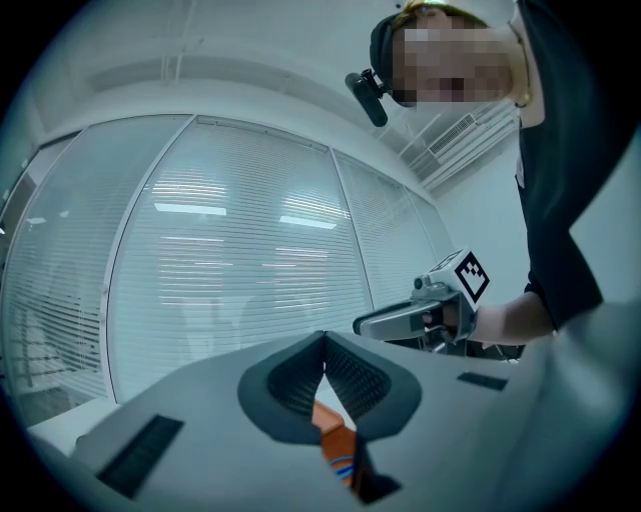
Measured from the camera, the closer of the spot at pixel 385,211 and the spot at pixel 318,283 is the spot at pixel 318,283.
Between the spot at pixel 461,242 and the spot at pixel 319,119, the more distant from the lens is the spot at pixel 461,242.
Measured from the camera, the spot at pixel 195,157 is 54 centimetres away.
